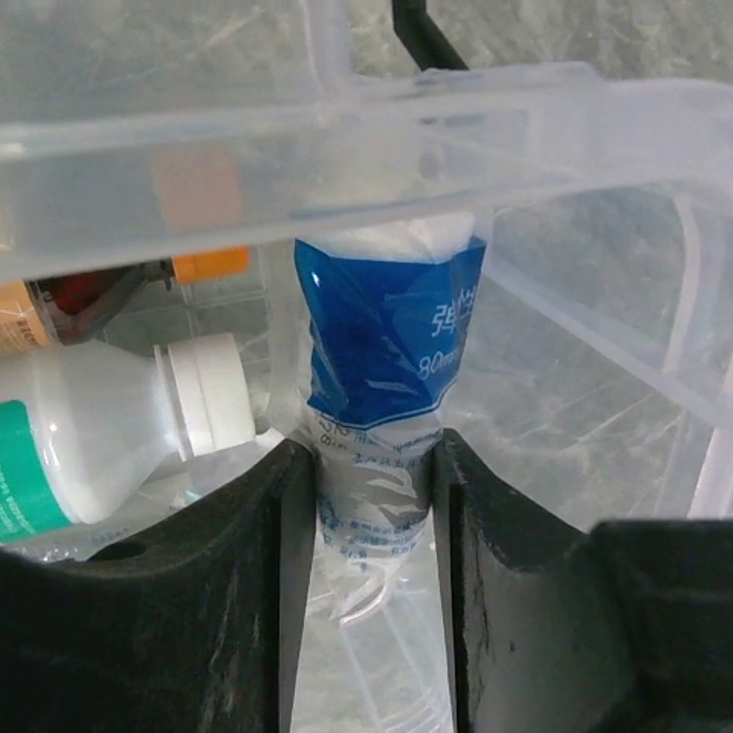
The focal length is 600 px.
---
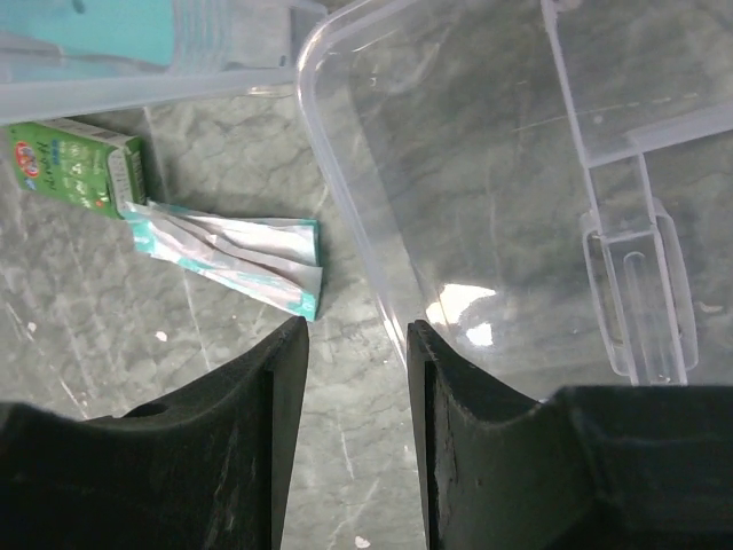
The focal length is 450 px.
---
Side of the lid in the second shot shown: right.
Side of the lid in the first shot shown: left.
